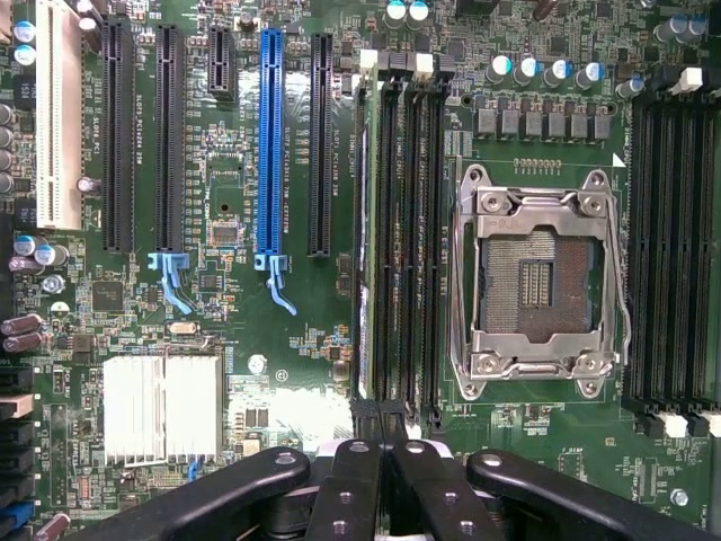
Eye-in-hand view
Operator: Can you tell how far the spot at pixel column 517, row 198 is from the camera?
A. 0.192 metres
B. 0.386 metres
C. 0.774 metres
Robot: A. 0.192 metres
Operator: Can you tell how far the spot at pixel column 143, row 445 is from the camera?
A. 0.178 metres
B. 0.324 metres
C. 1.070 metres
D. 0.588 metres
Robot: A. 0.178 metres
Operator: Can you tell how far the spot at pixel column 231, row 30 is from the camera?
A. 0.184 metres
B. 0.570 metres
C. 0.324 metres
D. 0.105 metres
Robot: A. 0.184 metres
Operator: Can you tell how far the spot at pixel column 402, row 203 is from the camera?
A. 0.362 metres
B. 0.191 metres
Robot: B. 0.191 metres
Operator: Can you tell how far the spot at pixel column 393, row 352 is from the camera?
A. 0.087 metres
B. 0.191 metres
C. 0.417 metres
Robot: B. 0.191 metres
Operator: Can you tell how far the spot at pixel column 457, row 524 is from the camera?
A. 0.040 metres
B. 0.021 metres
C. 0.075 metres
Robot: C. 0.075 metres
